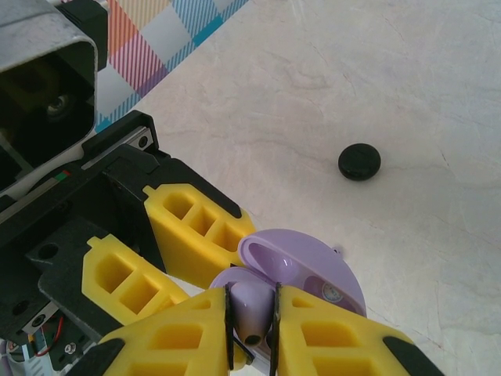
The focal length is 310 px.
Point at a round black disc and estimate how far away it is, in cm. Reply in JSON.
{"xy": [359, 162], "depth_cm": 36.8}
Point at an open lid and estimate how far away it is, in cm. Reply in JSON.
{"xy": [317, 270], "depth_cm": 10.2}
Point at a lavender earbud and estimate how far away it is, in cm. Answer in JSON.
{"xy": [254, 309], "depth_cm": 8.0}
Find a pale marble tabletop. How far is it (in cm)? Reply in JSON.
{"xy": [313, 94], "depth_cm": 46.7}
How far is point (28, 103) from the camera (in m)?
0.099
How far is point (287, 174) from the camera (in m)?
0.420
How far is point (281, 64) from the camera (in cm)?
52.5
